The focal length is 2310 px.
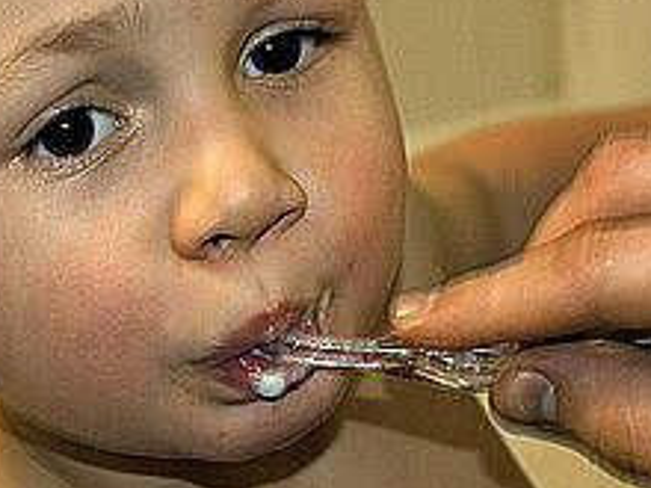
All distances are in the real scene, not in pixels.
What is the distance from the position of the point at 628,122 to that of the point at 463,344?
16.4 inches

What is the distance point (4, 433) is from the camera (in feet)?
2.47

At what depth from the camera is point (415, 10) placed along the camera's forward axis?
137 cm

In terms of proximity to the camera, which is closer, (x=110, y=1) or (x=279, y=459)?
(x=110, y=1)

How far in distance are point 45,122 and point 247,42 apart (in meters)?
0.06

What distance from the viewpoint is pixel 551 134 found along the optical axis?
3.02 ft

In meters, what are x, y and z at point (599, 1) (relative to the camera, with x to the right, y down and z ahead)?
(0.16, -0.14, 1.35)

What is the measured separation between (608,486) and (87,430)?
0.61 meters

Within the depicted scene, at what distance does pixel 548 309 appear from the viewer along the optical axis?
569mm

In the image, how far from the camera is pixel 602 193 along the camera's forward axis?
593mm

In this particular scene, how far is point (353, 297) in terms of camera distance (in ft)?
2.13

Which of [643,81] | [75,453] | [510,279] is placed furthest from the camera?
[643,81]

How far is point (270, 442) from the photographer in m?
0.65

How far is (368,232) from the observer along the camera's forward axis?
65cm

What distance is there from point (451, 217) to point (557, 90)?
21.6 inches

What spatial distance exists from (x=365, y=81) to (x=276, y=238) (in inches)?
2.5

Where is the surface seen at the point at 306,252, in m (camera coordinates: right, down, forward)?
(-0.01, 0.00, 0.63)

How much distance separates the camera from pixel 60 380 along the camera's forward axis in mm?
652

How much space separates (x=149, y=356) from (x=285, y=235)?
0.05 meters

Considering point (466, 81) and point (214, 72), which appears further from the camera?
point (466, 81)

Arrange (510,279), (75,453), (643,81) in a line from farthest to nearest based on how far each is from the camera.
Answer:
(643,81)
(75,453)
(510,279)

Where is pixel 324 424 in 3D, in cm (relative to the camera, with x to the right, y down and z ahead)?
(0, 6, 73)

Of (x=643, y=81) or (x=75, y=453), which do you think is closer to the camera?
(x=75, y=453)
